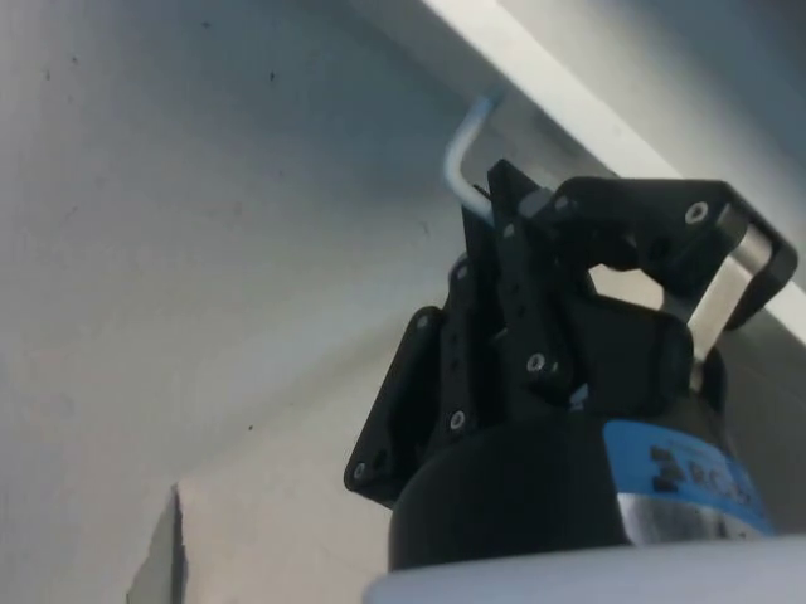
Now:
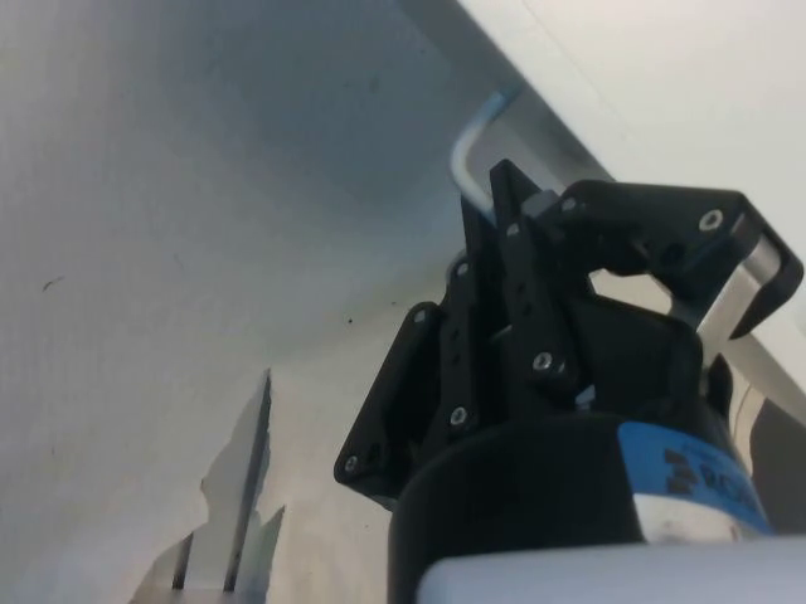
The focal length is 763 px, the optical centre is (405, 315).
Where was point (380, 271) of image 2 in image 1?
[273, 379]
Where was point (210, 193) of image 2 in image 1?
[89, 334]
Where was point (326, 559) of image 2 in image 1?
out of view
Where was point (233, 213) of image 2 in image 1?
[115, 349]
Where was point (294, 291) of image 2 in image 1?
[189, 410]
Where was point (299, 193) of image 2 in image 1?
[178, 320]
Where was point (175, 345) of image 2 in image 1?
[77, 479]
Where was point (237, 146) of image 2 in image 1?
[108, 287]
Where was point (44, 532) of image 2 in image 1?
out of view
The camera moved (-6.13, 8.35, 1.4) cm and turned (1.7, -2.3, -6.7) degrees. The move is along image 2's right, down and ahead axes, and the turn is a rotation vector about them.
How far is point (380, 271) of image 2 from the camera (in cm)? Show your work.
Same point in image 1: (273, 379)
Lens distortion: small
With the camera's turn undone = (273, 379) rotated by (-1.7, 2.3, 6.7) degrees = (296, 387)
Disparity in y = 387 - 271 = 116 px
Pixels from centre = 387 - 315 = 72 px
Depth = (focal length * move down - pixels from centre * move ahead) / disparity = (763 * 8.35 - 72 * 1.4) / 116 = (6371.05 - 100.8) / 116 = 6270.25 / 116 = 54.1 cm
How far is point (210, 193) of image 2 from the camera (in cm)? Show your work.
Same point in image 1: (89, 334)
Lens distortion: small
With the camera's turn undone = (89, 334) rotated by (-1.7, 2.3, 6.7) degrees = (123, 321)
Disparity in y = 321 - 193 = 128 px
Pixels from centre = 321 - 315 = 6 px
Depth = (focal length * move down - pixels from centre * move ahead) / disparity = (763 * 8.35 - 6 * 1.4) / 128 = (6371.05 - 8.4) / 128 = 6362.65 / 128 = 49.7 cm
